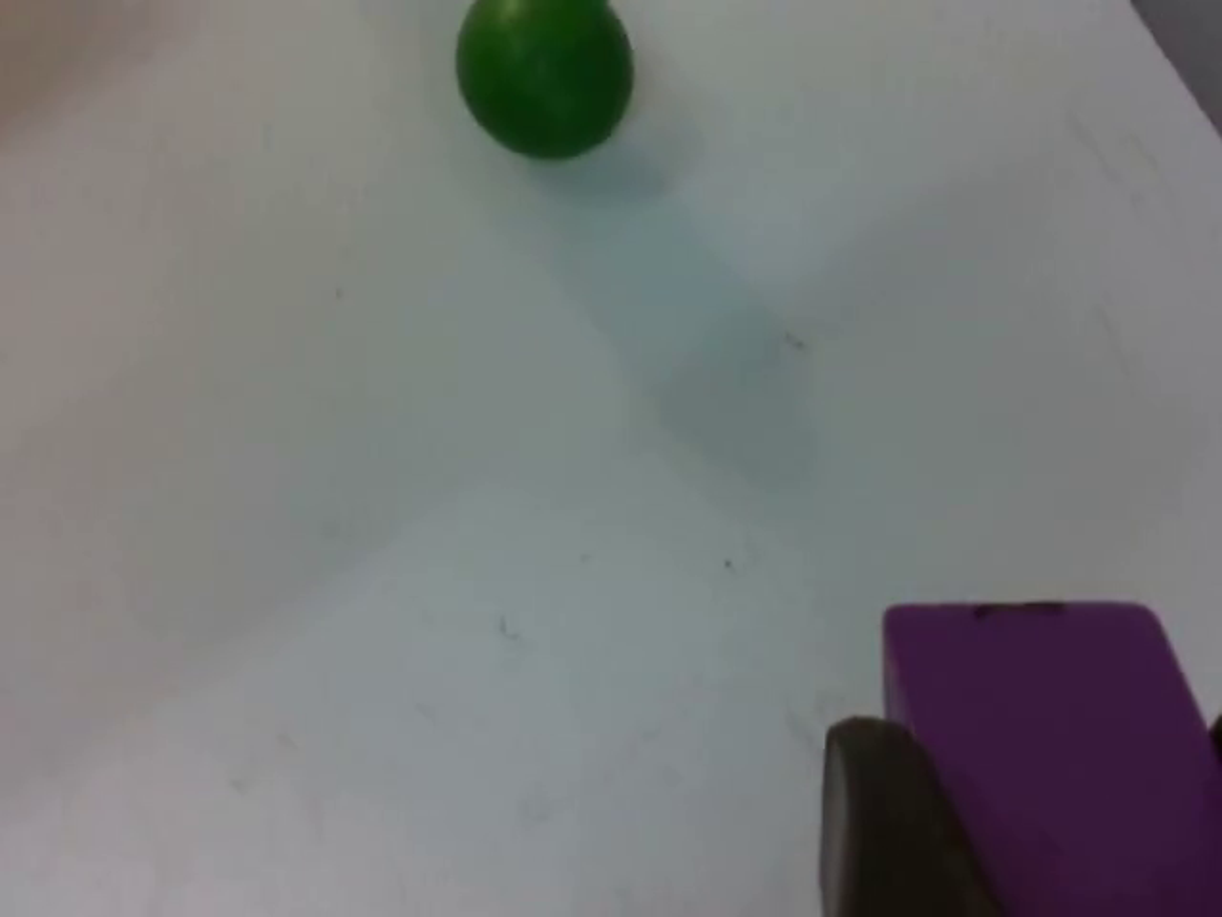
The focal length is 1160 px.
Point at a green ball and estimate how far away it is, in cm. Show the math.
Position in the image: (545, 71)
Edge pixels: (457, 80), (632, 80)
Size in the image = 632 - 457 = 175 px
Actual size ≈ 4.3 cm
Distance = focal length × actual size / size in the image = 1160 × 4.3 / 175 = 28.5 cm
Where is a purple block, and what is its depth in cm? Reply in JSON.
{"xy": [1039, 747], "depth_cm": 11.1}
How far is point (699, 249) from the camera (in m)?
0.318
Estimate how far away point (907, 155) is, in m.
0.329
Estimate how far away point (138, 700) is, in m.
0.290
